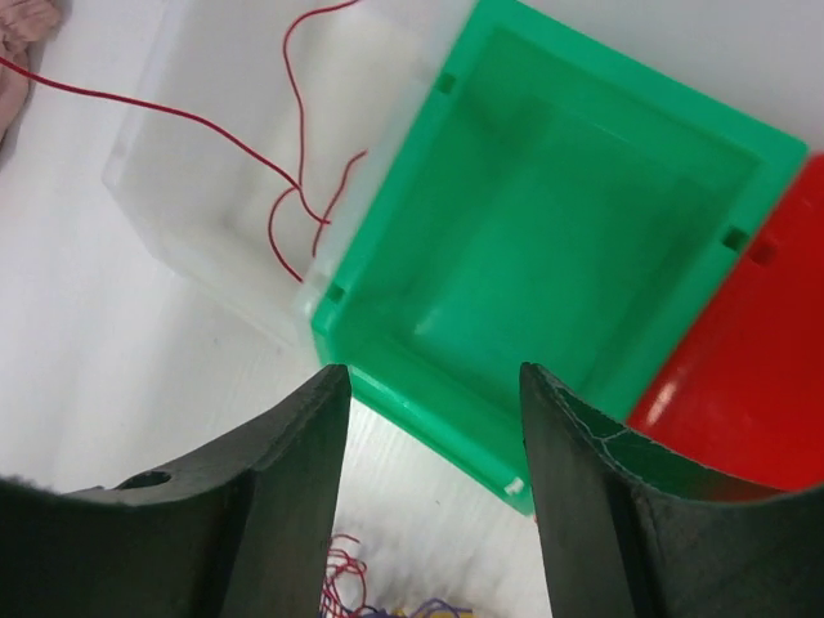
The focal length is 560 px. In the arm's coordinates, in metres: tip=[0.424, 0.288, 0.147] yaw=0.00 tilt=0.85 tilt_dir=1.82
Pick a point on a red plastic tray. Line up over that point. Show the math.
Red plastic tray: at (820, 383)
Where the gripper would land: (507, 325)
Offset right in the picture ≈ 0.141 m
Offset up in the picture ≈ -0.022 m
Picture right, in the arm's axes = (cos(yaw), sin(yaw)) = (cos(0.00), sin(0.00)) = (1.000, 0.000)
Picture up, in the arm's axes = (-sin(yaw), cos(yaw)) = (0.000, 1.000)
Move = offset right × picture right + offset up × picture up = 0.141 × (1.000, 0.000) + (-0.022) × (0.000, 1.000) = (0.141, -0.022) m
Target = tip + move = (0.424, 0.288) + (0.141, -0.022) = (0.565, 0.266) m
Distance to move = √(0.141² + (-0.022)²) = 0.143 m
Lined up before the move (within 0.02 m)? 0.143 ≥ 0.02, so no
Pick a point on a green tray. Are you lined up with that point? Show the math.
Green tray: at (582, 187)
Where the gripper would land: (507, 325)
Offset right in the picture ≈ 0.036 m
Offset up in the picture ≈ 0.066 m
Picture right, in the arm's axes = (cos(yaw), sin(yaw)) = (cos(0.00), sin(0.00)) = (1.000, 0.000)
Picture up, in the arm's axes = (-sin(yaw), cos(yaw)) = (0.000, 1.000)
Move = offset right × picture right + offset up × picture up = 0.036 × (1.000, 0.000) + 0.066 × (0.000, 1.000) = (0.036, 0.066) m
Target = tip + move = (0.424, 0.288) + (0.036, 0.066) = (0.460, 0.354) m
Distance to move = √(0.036² + 0.066²) = 0.075 m
Lined up (within 0.02 m)? 0.075 ≥ 0.02, so no
